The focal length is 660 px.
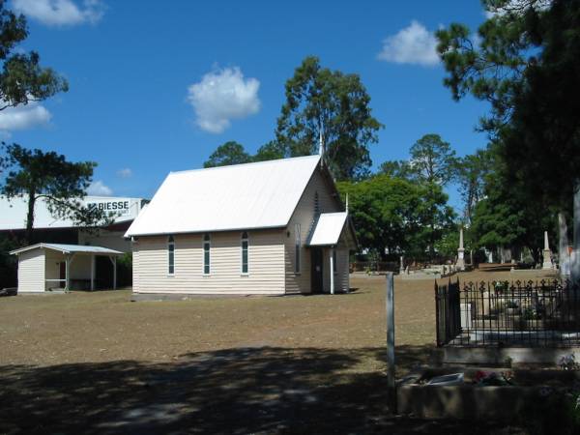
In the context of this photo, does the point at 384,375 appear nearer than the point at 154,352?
Yes

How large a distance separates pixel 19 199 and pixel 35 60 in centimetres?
5170

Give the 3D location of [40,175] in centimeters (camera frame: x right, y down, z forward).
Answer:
(-1636, -275, 4341)

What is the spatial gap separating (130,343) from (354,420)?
8.59 meters

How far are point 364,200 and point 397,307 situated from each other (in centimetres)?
4109

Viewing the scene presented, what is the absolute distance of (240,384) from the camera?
9883mm

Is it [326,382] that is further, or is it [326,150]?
[326,150]

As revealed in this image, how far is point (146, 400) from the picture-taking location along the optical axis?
8898 millimetres

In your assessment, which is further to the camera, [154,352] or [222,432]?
[154,352]

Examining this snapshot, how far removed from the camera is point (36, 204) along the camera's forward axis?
65.1 metres

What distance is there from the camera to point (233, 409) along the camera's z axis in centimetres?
830

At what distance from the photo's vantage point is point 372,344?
13.5 meters

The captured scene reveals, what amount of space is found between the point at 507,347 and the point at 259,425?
177 inches

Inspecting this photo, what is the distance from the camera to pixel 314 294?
114ft

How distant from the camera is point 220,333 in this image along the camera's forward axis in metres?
16.8

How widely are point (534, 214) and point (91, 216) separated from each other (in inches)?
1625

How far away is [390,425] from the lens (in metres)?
7.26

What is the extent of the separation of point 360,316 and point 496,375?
1223cm

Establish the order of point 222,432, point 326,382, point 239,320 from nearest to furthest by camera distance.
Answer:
point 222,432, point 326,382, point 239,320

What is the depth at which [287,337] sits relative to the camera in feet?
50.3

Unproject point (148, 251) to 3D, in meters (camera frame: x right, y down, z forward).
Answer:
(-7.86, 1.91, 36.81)

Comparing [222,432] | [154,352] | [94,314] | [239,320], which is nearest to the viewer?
[222,432]

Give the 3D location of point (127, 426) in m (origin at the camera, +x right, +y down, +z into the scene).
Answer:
(-1.87, 2.40, 7.60)
